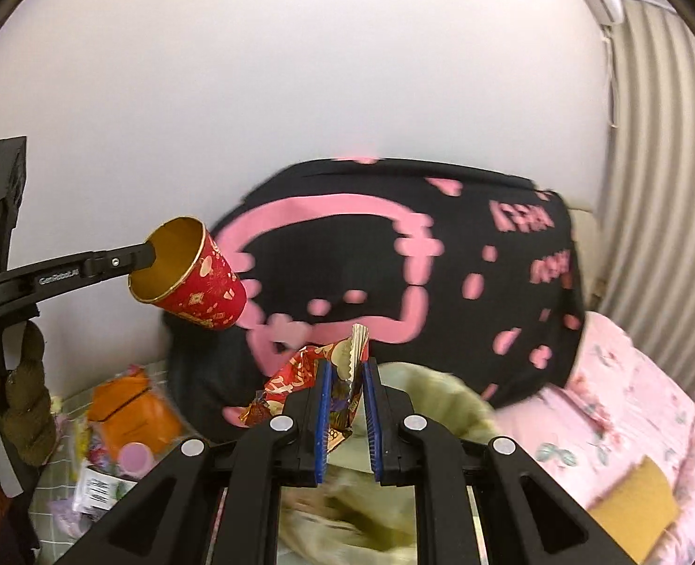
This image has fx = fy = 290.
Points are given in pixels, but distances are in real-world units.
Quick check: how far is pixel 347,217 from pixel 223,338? Somewhere around 21.2 cm.
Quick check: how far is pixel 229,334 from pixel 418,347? Somewhere around 25.7 cm.
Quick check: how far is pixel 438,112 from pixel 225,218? Somewhere around 40.6 cm.
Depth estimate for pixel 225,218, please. 32.4 cm from the camera.
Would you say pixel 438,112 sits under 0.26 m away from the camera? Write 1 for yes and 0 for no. 0
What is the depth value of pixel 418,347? 40.1 cm or so.
